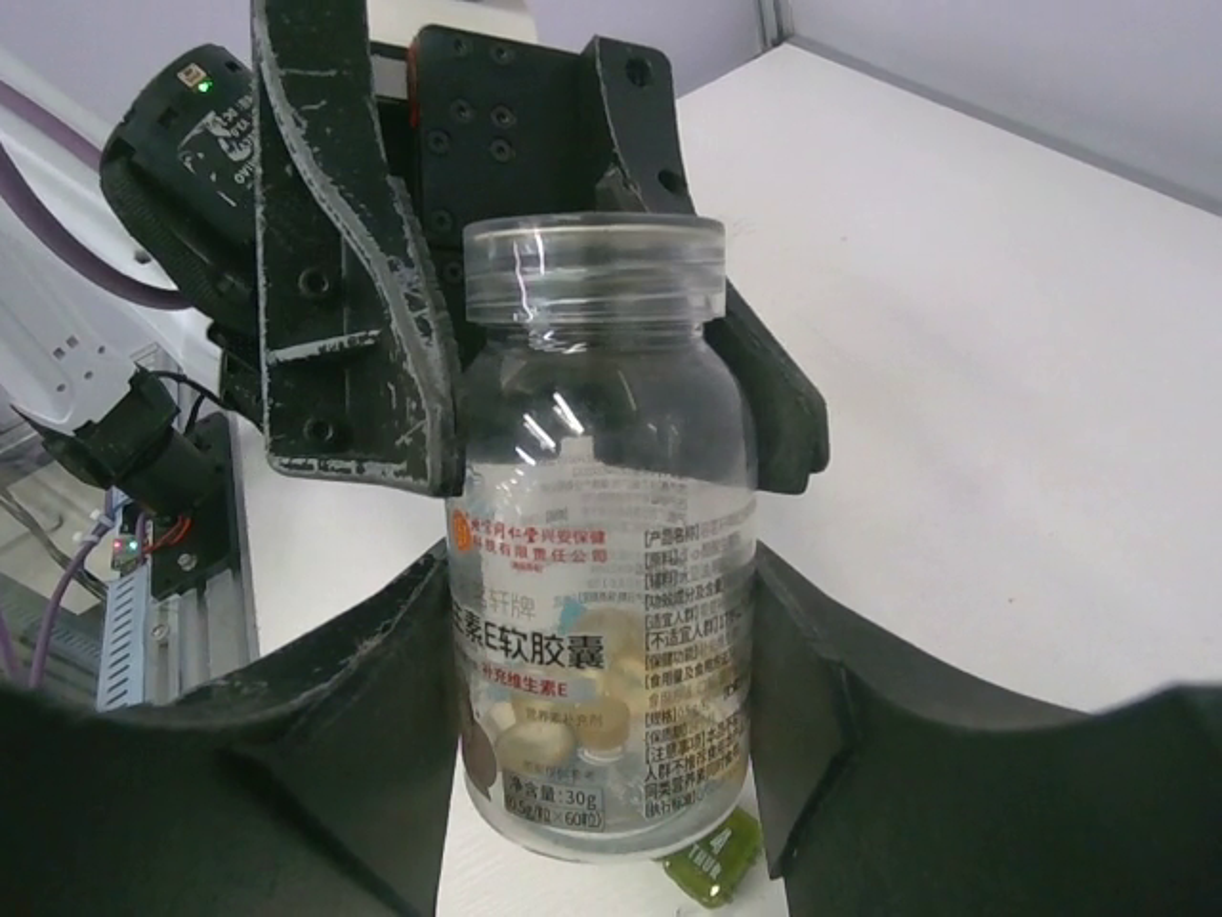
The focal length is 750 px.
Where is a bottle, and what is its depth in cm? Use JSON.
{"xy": [600, 520], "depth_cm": 9.8}
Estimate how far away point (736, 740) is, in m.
0.114
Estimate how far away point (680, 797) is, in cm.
10.6
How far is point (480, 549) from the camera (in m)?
0.104
